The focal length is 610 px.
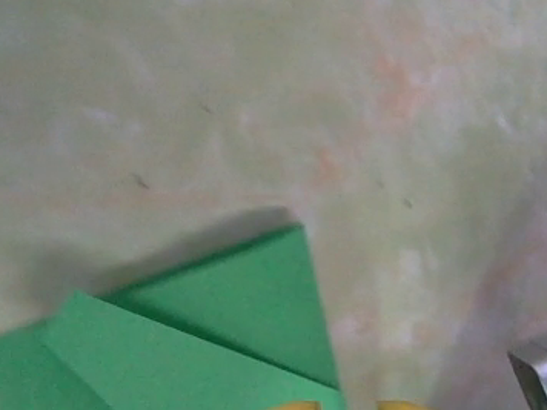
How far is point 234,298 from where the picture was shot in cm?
18.1

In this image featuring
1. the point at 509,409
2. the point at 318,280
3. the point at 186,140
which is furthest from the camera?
the point at 509,409

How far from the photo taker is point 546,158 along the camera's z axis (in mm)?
290

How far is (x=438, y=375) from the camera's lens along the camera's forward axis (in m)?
0.242

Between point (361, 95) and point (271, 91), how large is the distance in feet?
0.131

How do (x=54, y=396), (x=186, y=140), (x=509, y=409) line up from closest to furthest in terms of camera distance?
(x=54, y=396), (x=186, y=140), (x=509, y=409)

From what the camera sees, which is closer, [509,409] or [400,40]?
[400,40]

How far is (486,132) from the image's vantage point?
0.262 meters

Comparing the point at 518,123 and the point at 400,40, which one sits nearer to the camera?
the point at 400,40

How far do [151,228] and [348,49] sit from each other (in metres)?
0.097

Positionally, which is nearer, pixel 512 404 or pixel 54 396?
pixel 54 396

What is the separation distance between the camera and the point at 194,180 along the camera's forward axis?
0.600 feet

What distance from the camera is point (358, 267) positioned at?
0.218 meters

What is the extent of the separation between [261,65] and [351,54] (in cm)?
3.9

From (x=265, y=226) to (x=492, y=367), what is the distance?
0.452 ft

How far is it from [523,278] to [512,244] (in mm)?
19

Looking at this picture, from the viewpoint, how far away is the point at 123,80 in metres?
0.171

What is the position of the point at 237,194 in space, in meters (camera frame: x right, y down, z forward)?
(-0.011, -0.003, 0.191)

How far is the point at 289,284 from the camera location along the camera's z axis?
0.634 feet

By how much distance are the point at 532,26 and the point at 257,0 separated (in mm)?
161

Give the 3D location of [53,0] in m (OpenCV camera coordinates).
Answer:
(-0.056, -0.053, 0.161)

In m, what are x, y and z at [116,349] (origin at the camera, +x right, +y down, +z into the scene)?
(-0.040, 0.037, 0.160)

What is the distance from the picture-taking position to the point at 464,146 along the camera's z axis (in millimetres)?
254
